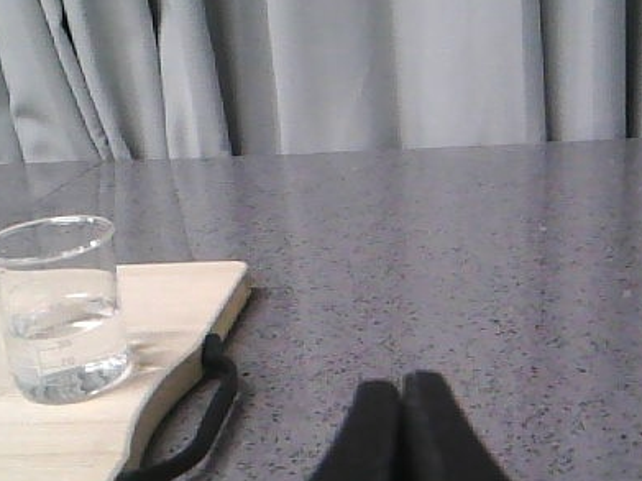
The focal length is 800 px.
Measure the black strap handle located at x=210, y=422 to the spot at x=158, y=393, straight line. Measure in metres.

0.030 m

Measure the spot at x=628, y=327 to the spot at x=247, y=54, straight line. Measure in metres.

0.487 m

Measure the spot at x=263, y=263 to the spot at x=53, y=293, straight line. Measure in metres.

0.191 m

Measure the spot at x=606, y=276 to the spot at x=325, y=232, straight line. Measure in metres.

0.192 m

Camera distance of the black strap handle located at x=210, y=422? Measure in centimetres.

31.0 cm

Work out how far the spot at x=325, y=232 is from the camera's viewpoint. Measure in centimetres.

53.8 cm

